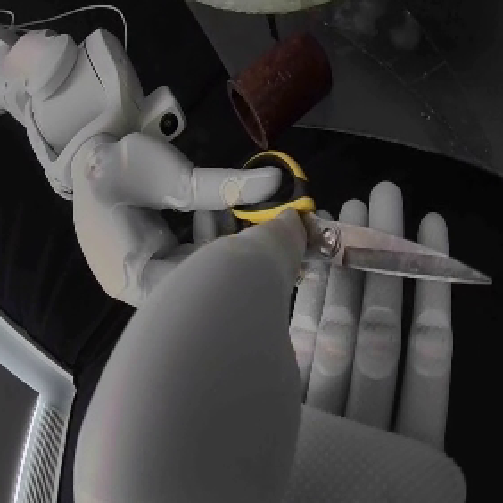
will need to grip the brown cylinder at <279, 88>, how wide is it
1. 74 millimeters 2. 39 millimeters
1
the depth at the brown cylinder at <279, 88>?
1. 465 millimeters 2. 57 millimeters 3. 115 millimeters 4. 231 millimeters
4
